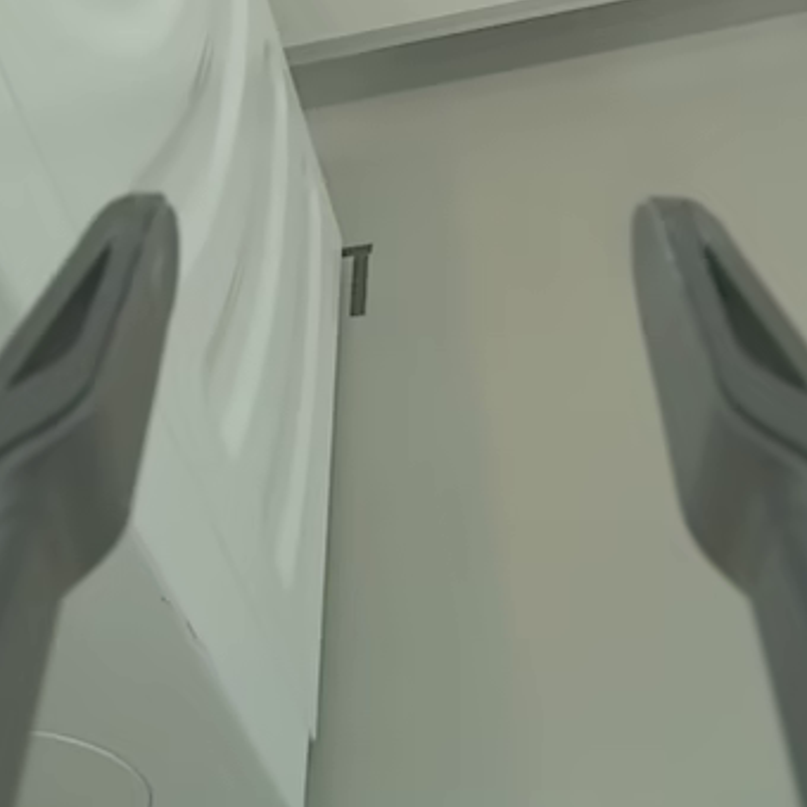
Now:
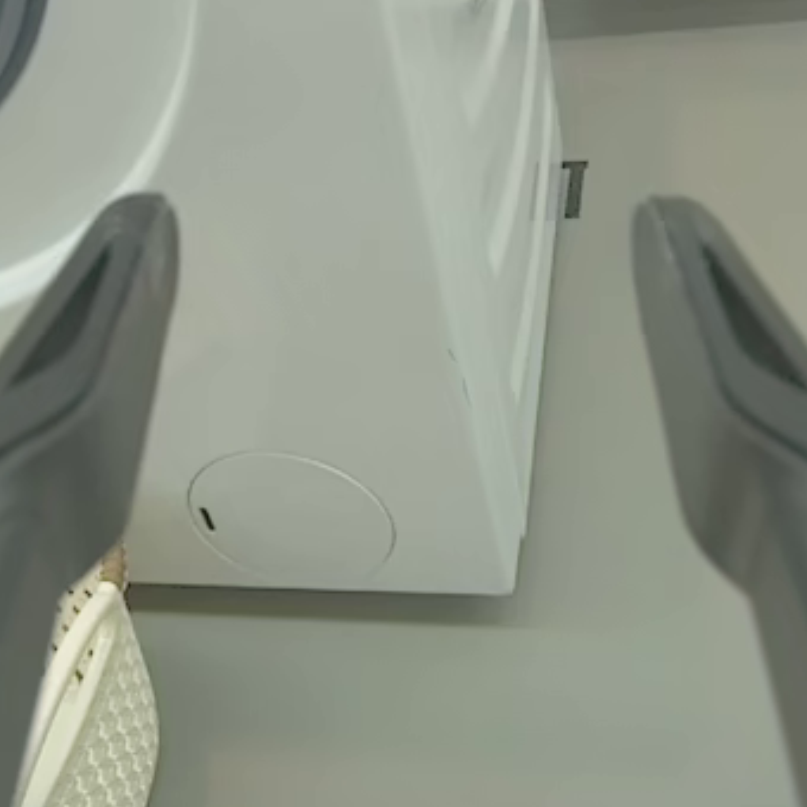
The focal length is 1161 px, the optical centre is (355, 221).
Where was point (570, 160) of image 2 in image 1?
[352, 246]
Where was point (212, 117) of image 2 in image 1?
out of view
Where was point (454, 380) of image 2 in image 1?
[176, 624]
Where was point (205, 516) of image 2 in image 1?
out of view
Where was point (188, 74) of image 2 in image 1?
out of view
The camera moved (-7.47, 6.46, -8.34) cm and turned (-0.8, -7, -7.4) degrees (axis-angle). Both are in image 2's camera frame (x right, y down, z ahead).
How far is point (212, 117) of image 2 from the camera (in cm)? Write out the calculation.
In image 1: out of view, so can't triangulate
Depth: about 45.2 cm
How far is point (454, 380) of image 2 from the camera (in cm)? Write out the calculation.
In image 1: (176, 624)
Lens distortion: small
Corrected for the turn = (176, 624) rotated by (0.8, 7, 7.4) degrees = (271, 584)
Parallax in y = 584 - 380 = 204 px
Pixels from centre = 584 - 221 = 363 px
Depth = (focal length * move down - pixels from centre * move ahead) / parallax = (1161 * 6.46 - 363 * (-8.34)) / 204 = (7500.06 - (-3027.42)) / 204 = 10527.48 / 204 = 51.6 cm
